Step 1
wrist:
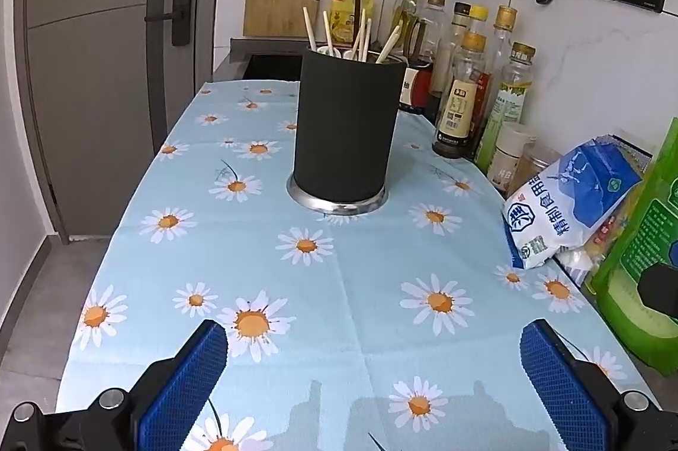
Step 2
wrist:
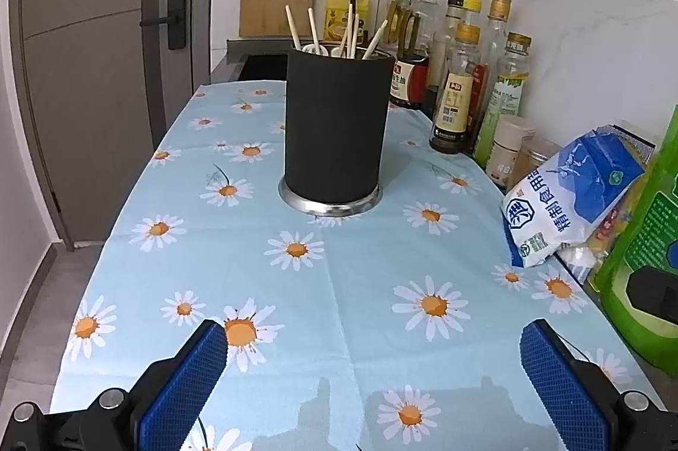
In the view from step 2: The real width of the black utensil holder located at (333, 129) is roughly 10.1 cm.
